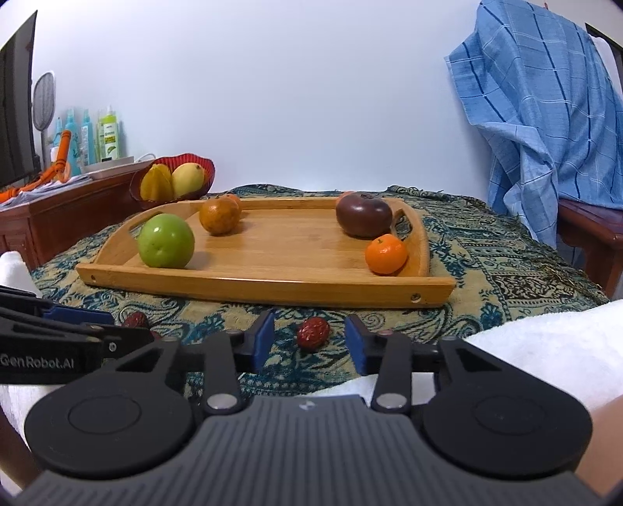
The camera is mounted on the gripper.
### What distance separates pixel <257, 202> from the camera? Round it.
0.45 m.

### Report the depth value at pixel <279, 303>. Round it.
0.23 m.

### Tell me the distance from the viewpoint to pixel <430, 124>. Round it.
0.69 m.

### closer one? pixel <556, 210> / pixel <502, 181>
Pixel <556, 210>.

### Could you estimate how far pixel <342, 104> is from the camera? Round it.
0.71 m.

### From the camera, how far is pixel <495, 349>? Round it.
0.15 m.

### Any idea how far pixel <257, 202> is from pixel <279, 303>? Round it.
0.26 m.

